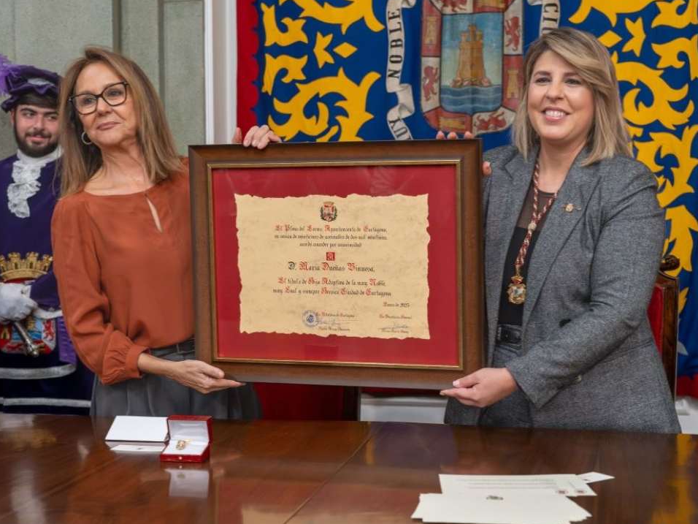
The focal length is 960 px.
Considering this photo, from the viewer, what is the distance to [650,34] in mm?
3585

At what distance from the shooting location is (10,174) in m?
3.70

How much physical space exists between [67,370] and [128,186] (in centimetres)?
137

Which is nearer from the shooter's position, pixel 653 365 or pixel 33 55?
pixel 653 365

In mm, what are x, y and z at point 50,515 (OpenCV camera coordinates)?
(-506, 429, 1615)

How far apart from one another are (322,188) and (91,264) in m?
0.64

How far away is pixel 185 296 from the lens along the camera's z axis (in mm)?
2516

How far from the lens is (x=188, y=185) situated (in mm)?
2616

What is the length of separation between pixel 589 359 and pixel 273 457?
0.77 m

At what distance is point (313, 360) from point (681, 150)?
1.94 metres

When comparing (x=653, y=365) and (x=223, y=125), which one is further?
(x=223, y=125)

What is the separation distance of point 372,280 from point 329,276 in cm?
11

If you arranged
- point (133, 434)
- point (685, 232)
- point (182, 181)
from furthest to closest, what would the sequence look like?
1. point (685, 232)
2. point (182, 181)
3. point (133, 434)

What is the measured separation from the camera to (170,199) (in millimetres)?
2576

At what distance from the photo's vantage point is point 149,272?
2477 mm

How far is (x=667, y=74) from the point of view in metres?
3.58

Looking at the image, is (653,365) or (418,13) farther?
(418,13)

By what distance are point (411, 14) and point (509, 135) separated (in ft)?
2.02

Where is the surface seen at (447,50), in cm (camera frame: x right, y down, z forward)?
(38, -82, 373)

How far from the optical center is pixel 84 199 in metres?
2.51

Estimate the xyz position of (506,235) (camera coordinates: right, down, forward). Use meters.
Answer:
(0.39, -0.07, 2.39)

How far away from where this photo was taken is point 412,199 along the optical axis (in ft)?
7.54

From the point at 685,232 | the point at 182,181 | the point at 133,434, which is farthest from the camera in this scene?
the point at 685,232
